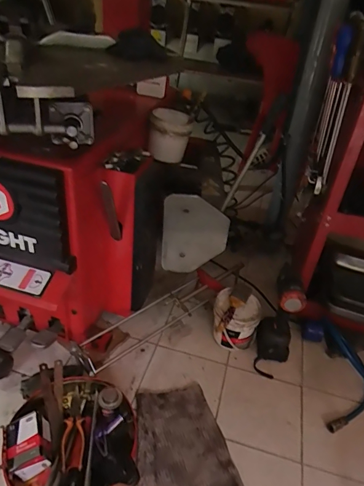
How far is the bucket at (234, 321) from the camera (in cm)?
101.5
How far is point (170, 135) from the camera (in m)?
1.024
